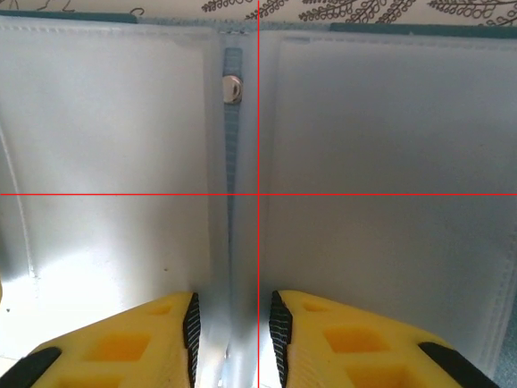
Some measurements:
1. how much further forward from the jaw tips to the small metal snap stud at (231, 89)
0.9 centimeters
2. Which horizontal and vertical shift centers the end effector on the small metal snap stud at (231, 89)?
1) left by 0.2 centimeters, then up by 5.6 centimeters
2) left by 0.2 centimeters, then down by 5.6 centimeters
1) left by 0.2 centimeters, then up by 5.6 centimeters
